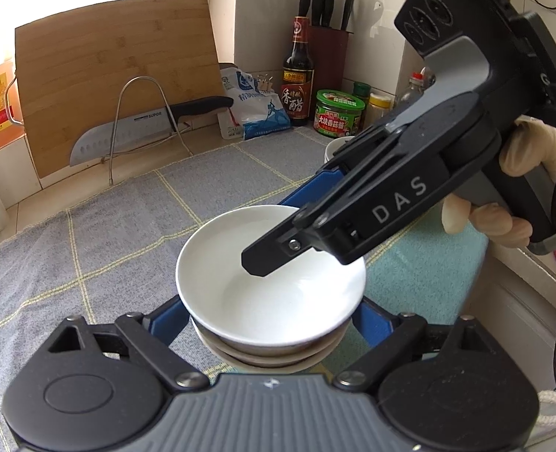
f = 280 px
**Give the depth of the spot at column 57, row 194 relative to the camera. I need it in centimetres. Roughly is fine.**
Looks like 35 centimetres.

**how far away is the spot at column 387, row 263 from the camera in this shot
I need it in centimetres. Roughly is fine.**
Roughly 29 centimetres.

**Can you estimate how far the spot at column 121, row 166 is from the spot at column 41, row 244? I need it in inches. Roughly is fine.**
~8 inches

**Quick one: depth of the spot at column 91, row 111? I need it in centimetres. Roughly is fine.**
Maybe 31 centimetres.

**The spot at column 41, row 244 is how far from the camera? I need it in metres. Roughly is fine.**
The camera is 0.26 metres from the spot at column 41, row 244.

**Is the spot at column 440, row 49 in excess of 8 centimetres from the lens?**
yes

